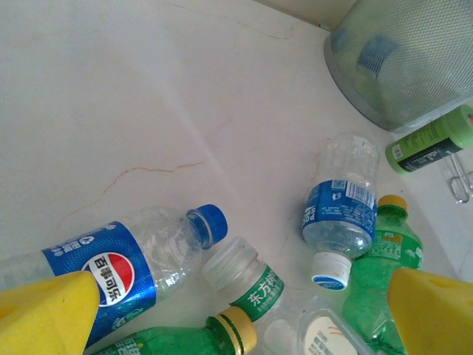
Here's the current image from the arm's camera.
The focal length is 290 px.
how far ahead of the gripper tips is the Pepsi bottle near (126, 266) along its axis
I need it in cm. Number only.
4.9

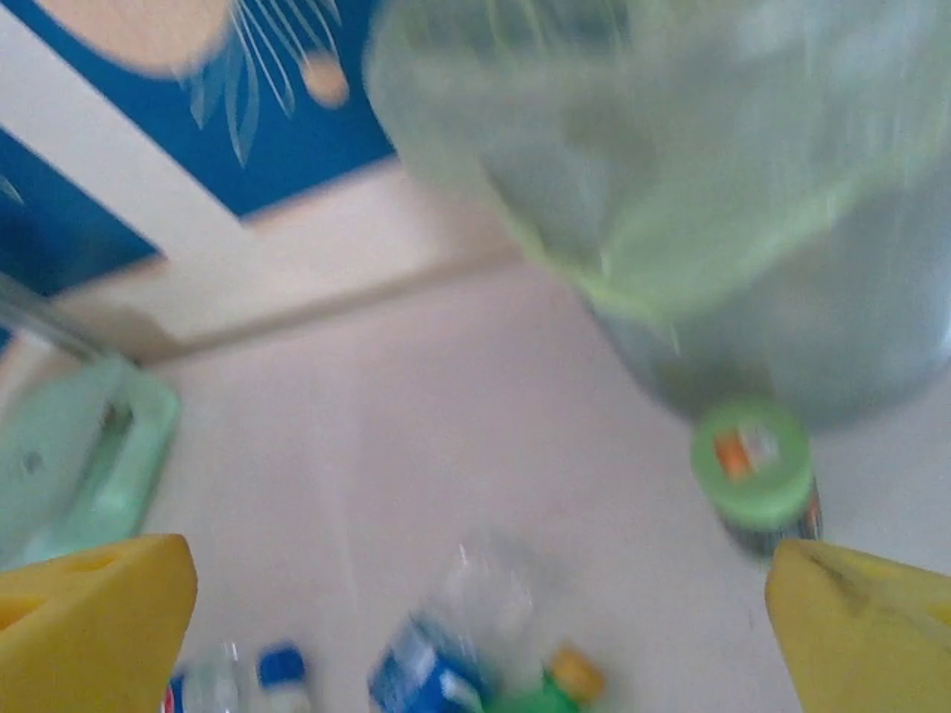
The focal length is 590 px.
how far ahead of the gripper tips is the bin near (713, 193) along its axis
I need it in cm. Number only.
11.6

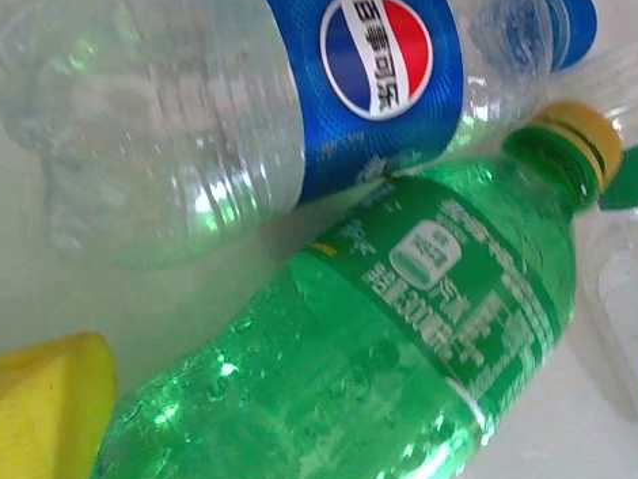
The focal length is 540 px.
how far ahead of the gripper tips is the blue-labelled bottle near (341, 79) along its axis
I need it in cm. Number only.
3.1

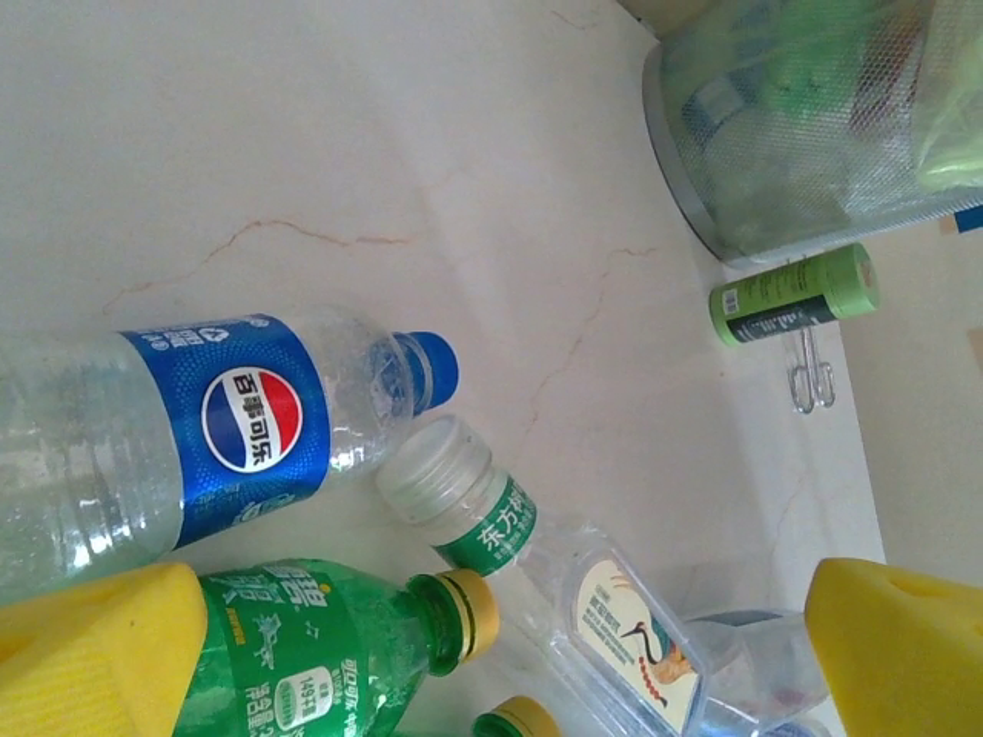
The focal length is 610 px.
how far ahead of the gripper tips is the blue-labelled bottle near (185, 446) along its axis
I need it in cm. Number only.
4.5

